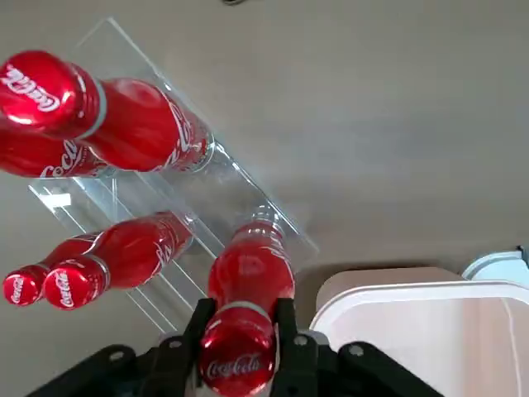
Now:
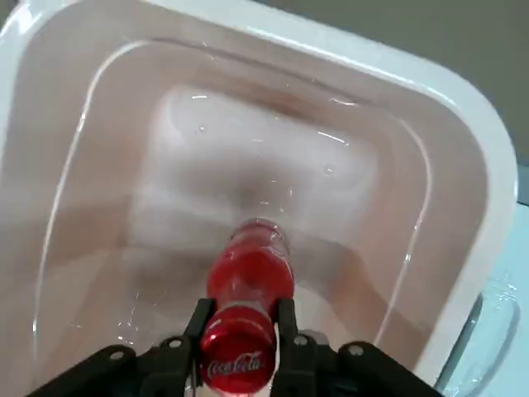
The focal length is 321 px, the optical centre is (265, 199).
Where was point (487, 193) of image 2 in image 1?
out of view
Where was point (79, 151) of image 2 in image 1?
hidden
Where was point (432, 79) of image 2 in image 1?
[502, 291]
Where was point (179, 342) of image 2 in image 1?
on the gripper
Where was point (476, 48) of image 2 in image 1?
[483, 198]
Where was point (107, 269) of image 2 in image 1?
out of view
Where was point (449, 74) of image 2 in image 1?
[508, 287]
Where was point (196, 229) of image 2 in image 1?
hidden
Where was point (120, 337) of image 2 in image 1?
out of view
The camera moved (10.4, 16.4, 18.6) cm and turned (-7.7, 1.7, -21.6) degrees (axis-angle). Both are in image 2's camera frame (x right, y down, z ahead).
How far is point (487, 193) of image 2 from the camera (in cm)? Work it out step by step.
In image 1: out of view, so can't triangulate
Depth by eye ≈ 13.3 cm
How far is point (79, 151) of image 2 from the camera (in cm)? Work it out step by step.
In image 1: hidden, so can't triangulate
Depth by eye ≈ 19.5 cm
